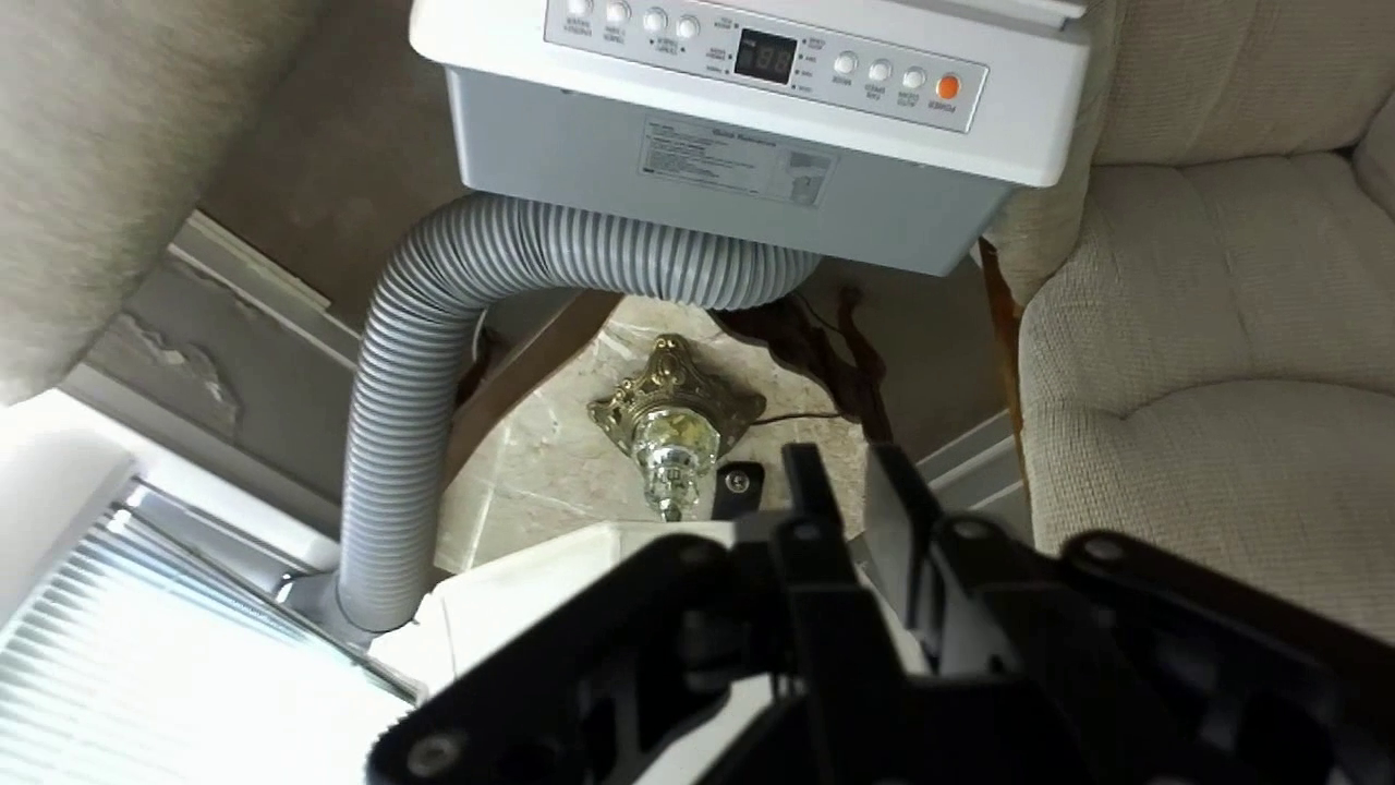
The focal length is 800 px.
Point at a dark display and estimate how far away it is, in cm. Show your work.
Position in the image: (767, 50)
Edges: (738, 50), (793, 63)
Size in pixels = √((793 - 738)² + (63 - 50)²) = 57 px
Real size ≈ 4.0 cm
Depth = focal length × real size / size in pixels = 800 × 4.0 / 57 = 56.1 cm
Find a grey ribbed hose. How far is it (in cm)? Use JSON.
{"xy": [496, 246], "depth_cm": 91.1}
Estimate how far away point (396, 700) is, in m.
1.370
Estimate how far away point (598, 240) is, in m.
0.875
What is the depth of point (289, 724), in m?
1.227
